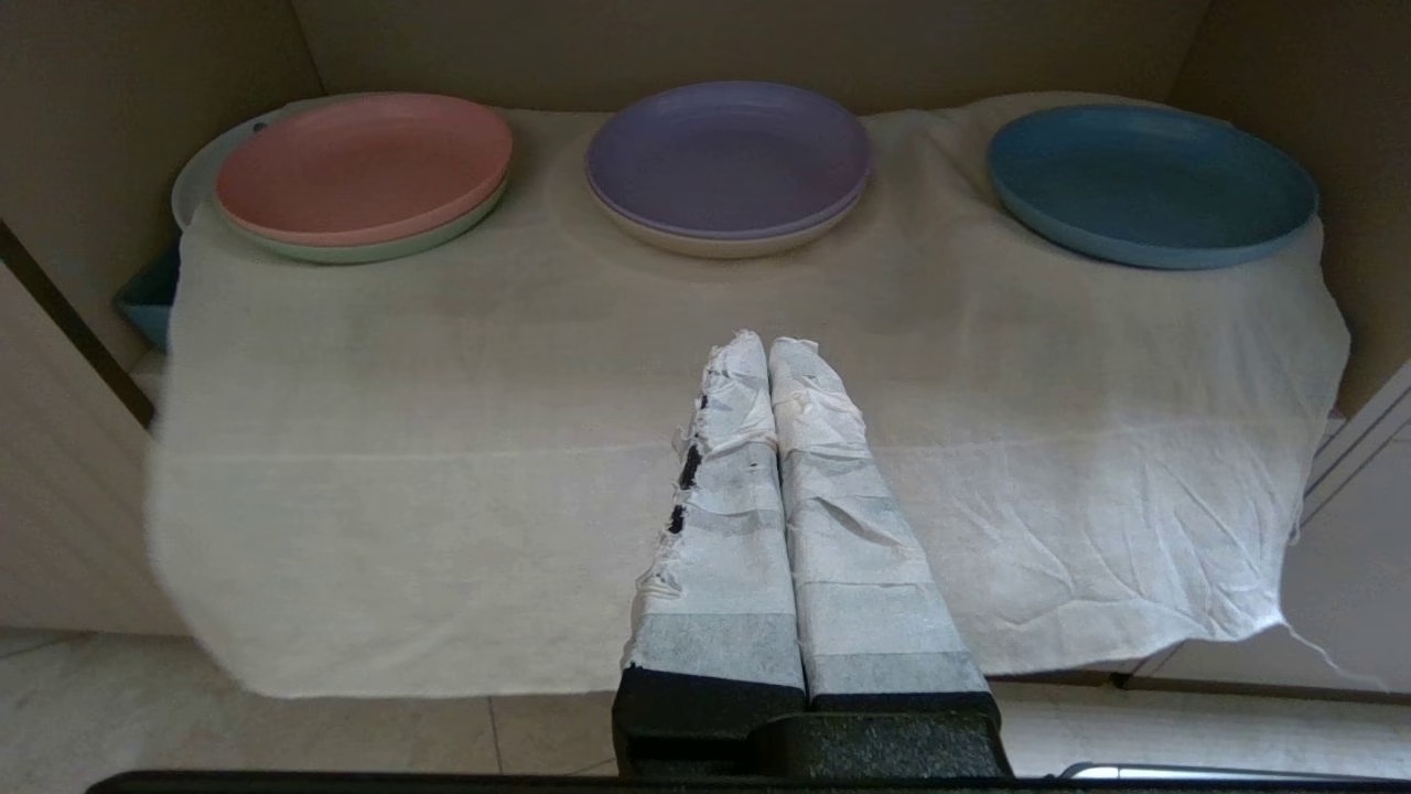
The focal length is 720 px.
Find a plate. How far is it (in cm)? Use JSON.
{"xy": [1152, 182], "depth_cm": 49.3}
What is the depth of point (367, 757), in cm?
62.5
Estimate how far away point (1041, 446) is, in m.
0.40
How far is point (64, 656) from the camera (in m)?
0.70
